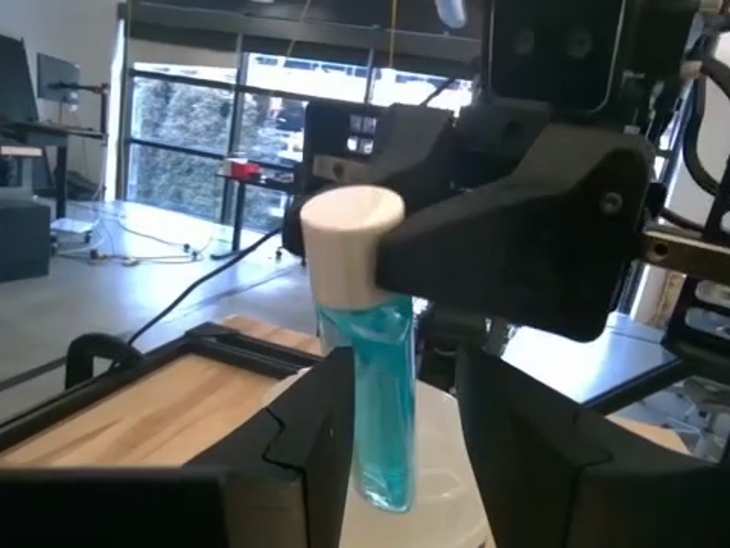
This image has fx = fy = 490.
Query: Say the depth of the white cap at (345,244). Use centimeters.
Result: 10.1cm
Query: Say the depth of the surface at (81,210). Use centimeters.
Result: 468.0cm
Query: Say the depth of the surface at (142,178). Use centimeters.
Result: 517.1cm
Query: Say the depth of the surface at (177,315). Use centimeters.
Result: 301.7cm
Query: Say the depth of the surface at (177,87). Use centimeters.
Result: 490.0cm
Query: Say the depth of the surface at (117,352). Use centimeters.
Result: 61.6cm
